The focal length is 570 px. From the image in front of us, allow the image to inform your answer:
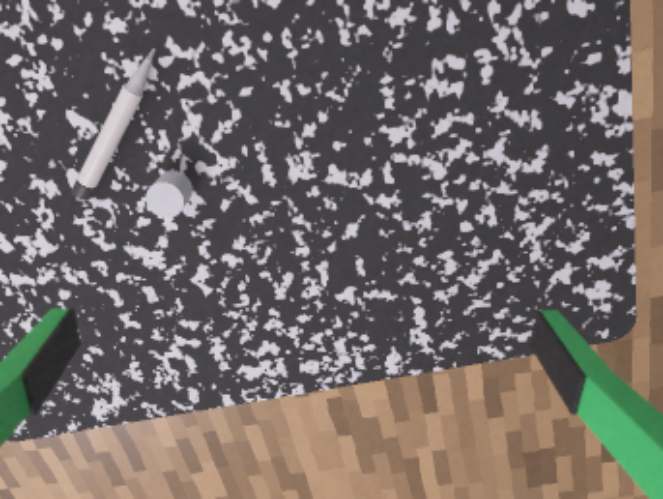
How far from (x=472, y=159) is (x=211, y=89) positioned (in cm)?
14.1

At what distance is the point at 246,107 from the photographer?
295 mm

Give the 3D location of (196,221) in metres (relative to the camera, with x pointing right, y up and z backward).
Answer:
(-0.077, 0.016, -0.324)

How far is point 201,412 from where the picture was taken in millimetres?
387

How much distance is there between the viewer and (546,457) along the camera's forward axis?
394 mm

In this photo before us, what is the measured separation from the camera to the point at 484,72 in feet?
0.933

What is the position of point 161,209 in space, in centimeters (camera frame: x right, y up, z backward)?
(-9.0, 2.1, -30.1)

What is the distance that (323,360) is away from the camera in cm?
36.4

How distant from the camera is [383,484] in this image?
410mm

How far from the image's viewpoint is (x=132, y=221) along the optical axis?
1.067 feet

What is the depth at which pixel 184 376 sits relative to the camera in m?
0.373

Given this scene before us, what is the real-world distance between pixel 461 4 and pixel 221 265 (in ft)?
0.622
